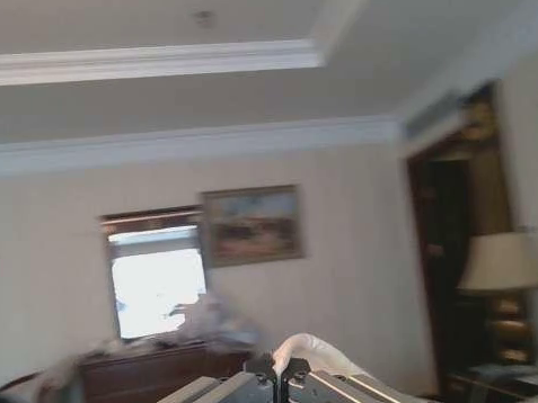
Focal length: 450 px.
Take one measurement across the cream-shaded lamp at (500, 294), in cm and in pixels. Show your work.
Actual size ≈ 62.9 cm
Endpoints: (493, 338), (511, 232)
Apparent size = √((511 - 493)² + (338 - 232)²) = 108 px
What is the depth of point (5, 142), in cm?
320.1
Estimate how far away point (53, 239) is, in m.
3.319
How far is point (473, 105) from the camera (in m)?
2.827
